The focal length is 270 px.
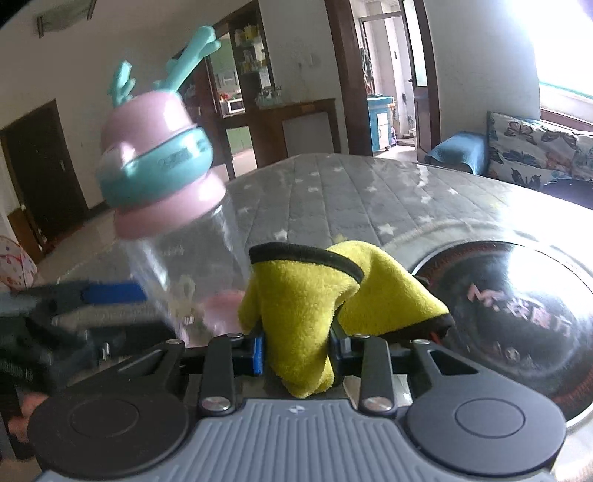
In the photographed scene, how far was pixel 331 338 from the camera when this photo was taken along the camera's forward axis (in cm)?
10.8

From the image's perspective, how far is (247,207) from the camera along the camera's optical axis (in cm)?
48.5

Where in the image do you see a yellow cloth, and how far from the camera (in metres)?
[315, 297], 0.110 metres

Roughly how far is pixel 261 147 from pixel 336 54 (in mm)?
1576

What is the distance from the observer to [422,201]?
39.9 cm

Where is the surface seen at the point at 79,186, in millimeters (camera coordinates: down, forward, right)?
(-1125, 3301, -3451)

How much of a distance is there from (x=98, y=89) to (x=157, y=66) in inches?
40.63

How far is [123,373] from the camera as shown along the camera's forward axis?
6.8 cm

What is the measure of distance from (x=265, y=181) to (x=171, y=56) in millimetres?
4561

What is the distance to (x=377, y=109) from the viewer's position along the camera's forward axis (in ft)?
9.71

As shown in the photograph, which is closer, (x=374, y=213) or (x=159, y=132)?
(x=159, y=132)

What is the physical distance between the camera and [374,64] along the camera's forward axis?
348.1 centimetres

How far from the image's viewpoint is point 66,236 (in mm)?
3219

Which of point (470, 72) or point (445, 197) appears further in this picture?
point (470, 72)

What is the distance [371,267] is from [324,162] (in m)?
0.54

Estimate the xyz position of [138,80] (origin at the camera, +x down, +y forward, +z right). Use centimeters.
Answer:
(-275.9, 314.2, -245.4)

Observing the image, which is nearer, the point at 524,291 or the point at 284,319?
the point at 284,319

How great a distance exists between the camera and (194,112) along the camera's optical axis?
404.4cm
